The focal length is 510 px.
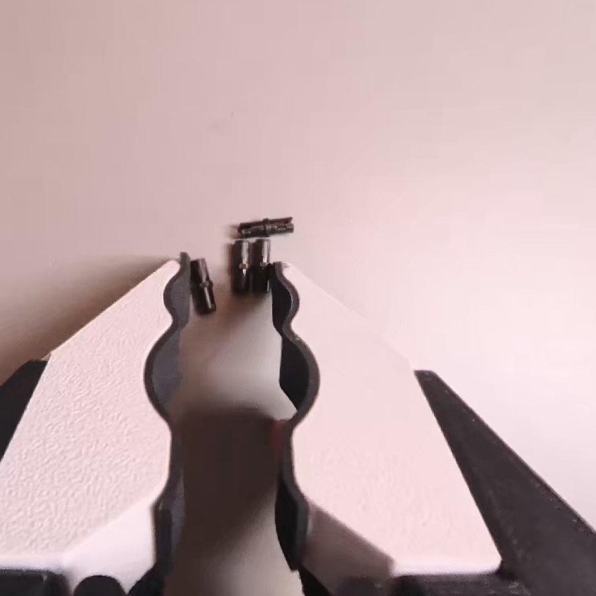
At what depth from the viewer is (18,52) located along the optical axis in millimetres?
149

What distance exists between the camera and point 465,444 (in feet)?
0.27

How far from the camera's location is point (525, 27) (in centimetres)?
18.1

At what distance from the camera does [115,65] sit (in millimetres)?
155

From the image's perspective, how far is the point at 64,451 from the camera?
7.2 cm

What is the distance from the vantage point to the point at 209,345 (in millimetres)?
151

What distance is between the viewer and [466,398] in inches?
6.48

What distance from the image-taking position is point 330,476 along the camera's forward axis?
2.92 inches

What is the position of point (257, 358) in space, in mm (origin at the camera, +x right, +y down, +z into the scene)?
(-14, 19, 154)

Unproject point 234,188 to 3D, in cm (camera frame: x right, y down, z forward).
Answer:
(-2.2, -3.3, 15.8)

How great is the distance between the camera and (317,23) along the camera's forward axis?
168 millimetres
